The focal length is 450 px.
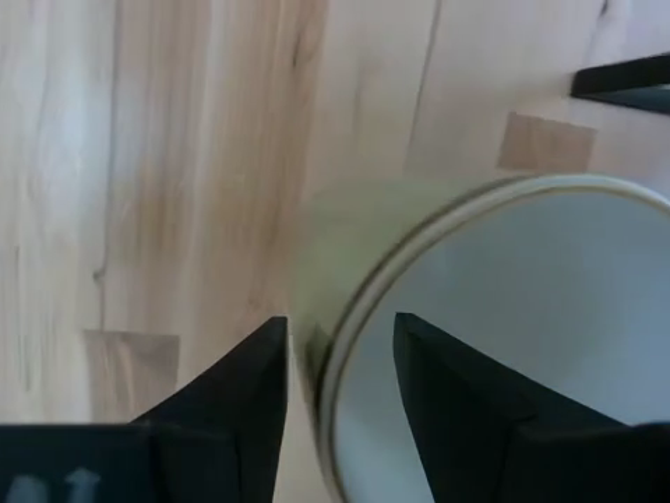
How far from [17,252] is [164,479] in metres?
0.17

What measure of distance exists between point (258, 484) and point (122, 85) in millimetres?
153

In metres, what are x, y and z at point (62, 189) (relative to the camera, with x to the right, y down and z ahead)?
(-0.106, -0.024, 0.167)

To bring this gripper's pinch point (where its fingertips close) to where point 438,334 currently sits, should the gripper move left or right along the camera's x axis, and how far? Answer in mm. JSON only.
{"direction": "right", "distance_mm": 20}

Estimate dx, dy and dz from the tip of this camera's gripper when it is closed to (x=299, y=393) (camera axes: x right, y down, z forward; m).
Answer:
(-0.018, 0.047, 0.104)

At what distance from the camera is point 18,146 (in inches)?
6.29

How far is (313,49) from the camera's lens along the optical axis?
0.18 m

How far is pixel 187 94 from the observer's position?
17.1cm

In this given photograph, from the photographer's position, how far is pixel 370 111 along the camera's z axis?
190mm

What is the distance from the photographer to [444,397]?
8.0cm

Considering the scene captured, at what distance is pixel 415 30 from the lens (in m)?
0.19

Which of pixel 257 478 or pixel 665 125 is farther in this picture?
pixel 665 125

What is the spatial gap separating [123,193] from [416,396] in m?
0.14

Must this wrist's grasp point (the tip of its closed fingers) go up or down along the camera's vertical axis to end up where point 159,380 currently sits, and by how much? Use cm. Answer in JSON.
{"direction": "down", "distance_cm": 3.7}

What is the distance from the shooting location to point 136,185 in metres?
0.17

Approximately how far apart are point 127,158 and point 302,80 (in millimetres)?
75

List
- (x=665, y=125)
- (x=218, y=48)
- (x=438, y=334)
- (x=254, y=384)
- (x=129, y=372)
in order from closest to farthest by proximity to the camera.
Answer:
(x=254, y=384)
(x=438, y=334)
(x=218, y=48)
(x=129, y=372)
(x=665, y=125)

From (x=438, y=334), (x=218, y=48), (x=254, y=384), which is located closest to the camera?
(x=254, y=384)

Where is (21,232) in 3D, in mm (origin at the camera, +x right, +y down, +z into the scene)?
(-123, -7, 167)

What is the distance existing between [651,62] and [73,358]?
0.25 m

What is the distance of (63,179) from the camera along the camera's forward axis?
0.17 meters

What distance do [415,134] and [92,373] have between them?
0.17 meters

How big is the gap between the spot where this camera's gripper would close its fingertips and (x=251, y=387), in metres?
0.04

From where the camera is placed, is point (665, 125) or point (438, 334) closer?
point (438, 334)

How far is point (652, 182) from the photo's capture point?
0.764 ft

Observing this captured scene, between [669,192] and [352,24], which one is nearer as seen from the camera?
[352,24]

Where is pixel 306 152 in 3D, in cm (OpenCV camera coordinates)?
(-1.2, -4.1, 18.8)
